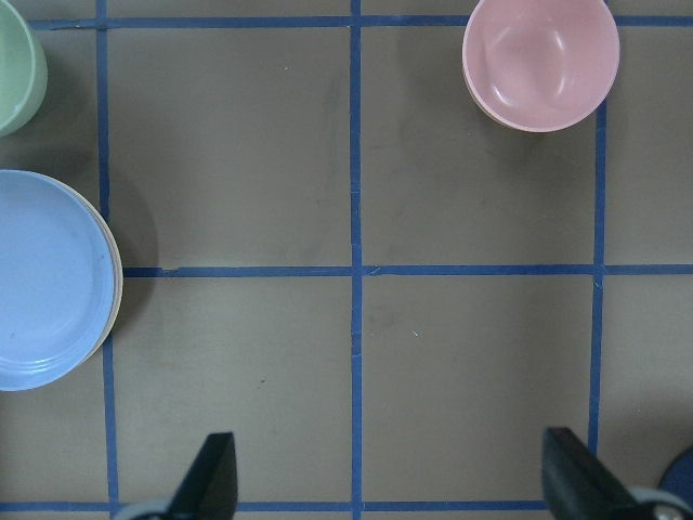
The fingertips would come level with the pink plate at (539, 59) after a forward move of 34.4 centimeters.
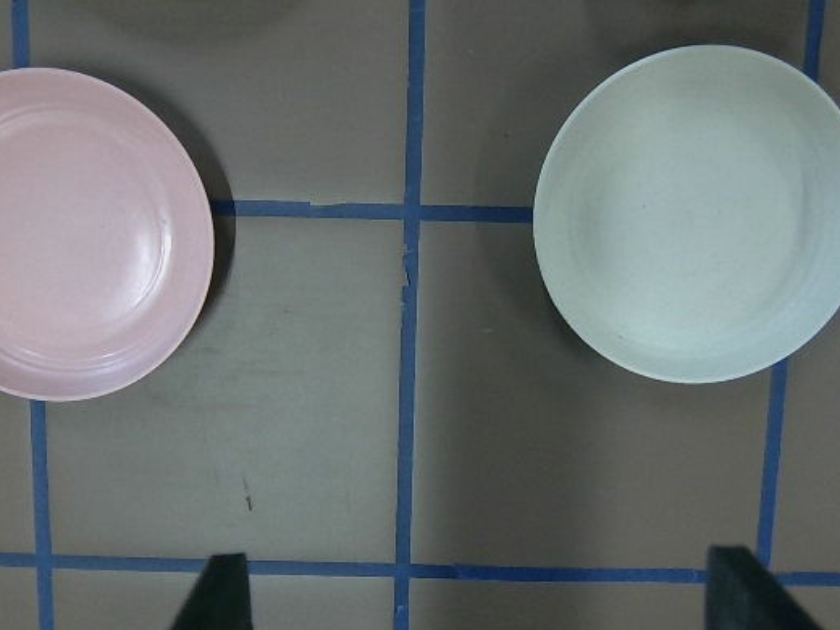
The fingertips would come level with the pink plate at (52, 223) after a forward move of 32.3 centimeters.
